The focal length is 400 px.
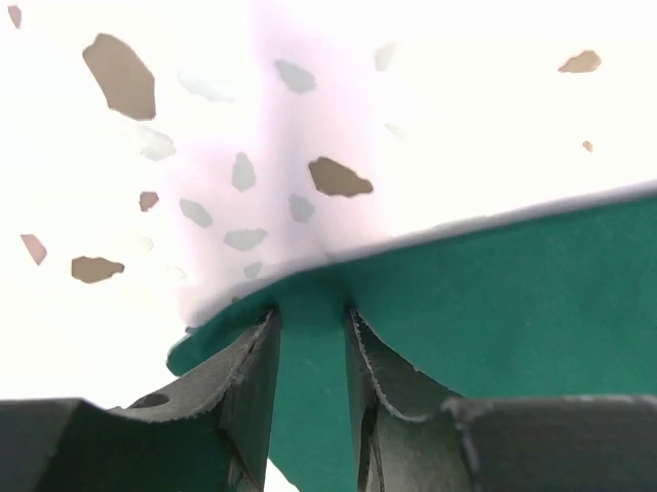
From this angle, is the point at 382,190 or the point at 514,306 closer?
the point at 382,190

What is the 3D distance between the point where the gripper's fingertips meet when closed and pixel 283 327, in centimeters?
1.2

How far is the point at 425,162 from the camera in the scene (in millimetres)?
111

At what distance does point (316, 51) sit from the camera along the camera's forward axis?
94 millimetres

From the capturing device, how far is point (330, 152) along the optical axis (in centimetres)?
10.9

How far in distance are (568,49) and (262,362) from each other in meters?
0.107

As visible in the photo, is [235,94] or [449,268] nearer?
[235,94]

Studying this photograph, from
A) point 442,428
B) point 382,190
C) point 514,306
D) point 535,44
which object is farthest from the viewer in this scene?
point 514,306

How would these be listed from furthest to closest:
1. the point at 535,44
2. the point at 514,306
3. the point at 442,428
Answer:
the point at 514,306
the point at 535,44
the point at 442,428

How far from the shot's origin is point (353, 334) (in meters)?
0.117

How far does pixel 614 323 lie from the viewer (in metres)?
0.147

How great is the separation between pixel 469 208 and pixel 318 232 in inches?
1.82

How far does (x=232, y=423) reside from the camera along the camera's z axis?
7.2 centimetres

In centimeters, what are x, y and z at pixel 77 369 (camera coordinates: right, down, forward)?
(-11.2, 5.2, 17.1)

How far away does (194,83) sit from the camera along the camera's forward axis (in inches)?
3.90

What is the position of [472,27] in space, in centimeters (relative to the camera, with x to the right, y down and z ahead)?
(3.1, -5.1, 9.0)

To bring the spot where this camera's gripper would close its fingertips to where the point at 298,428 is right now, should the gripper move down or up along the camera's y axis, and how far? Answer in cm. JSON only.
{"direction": "down", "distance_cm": 6.0}

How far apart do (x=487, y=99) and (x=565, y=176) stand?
3.4 cm

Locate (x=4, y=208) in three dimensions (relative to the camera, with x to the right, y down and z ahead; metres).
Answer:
(-0.102, -0.013, 0.122)

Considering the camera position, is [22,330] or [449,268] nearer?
[449,268]

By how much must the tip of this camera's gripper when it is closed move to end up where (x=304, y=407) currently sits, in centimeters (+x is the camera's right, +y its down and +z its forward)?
(-0.6, 4.6, 2.9)

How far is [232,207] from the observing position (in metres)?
0.121

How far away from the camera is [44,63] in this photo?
0.318ft

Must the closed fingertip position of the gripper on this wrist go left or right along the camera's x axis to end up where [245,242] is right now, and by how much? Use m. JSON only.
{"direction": "left", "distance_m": 0.020}

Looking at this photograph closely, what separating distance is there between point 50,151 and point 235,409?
0.091 meters

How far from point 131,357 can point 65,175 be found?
0.274 feet

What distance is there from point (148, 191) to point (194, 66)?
0.041 metres
